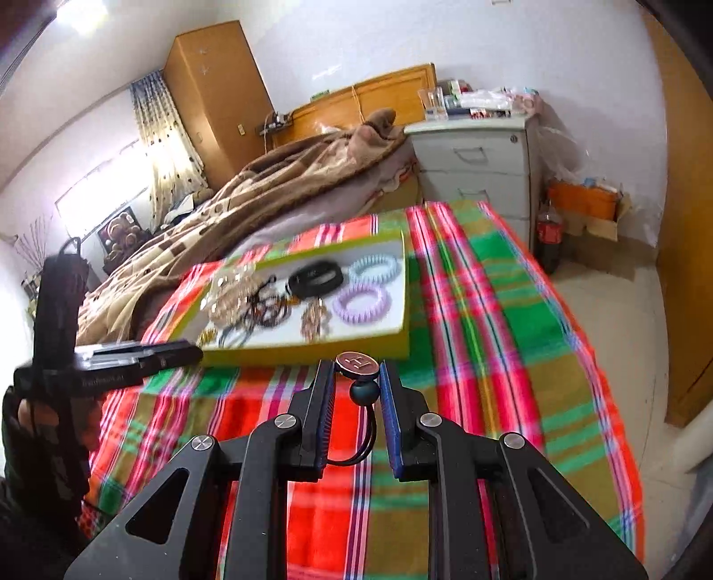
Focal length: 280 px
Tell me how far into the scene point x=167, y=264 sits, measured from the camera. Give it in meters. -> I'd say 0.759 m.
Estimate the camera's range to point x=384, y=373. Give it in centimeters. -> It's about 11.0 cm away.
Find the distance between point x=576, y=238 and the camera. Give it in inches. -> I'd say 30.1 in.
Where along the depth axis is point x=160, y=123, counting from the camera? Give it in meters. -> Estimated at 1.678 m.
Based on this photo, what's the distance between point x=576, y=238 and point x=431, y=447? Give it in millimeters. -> Just about 1105 mm.
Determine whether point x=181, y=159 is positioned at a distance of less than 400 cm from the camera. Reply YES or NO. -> YES
